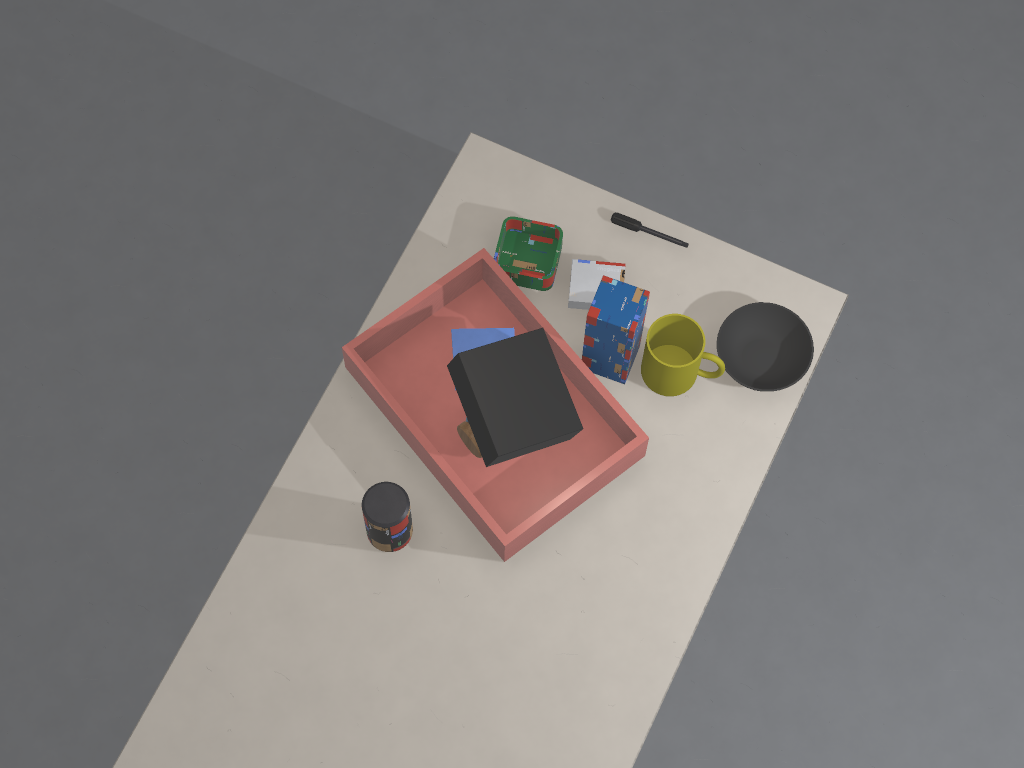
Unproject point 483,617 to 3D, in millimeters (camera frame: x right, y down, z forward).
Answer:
(-40, 327, 2647)

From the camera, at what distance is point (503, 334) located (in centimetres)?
275.5

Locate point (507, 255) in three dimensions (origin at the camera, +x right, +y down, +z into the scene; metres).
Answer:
(-0.007, -0.195, 2.858)

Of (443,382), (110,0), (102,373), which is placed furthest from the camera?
(110,0)

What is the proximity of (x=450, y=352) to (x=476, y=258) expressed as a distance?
145mm

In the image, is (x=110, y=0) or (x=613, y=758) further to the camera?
(x=110, y=0)

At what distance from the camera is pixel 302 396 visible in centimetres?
351.1

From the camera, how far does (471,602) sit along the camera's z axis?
2.655 m

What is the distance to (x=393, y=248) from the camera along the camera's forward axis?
142.90 inches

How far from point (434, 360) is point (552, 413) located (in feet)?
0.779

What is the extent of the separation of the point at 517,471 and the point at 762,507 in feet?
2.781

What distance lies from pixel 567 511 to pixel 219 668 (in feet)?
1.753

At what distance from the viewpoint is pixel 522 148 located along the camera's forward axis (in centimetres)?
371.6

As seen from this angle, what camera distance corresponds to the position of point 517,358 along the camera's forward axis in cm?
265.4

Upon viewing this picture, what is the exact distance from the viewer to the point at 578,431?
2.660 metres

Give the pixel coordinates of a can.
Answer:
(387, 516)

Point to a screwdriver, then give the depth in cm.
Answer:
(639,226), 286.5 cm

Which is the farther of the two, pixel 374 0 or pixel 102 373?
pixel 374 0

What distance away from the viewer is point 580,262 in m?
2.828
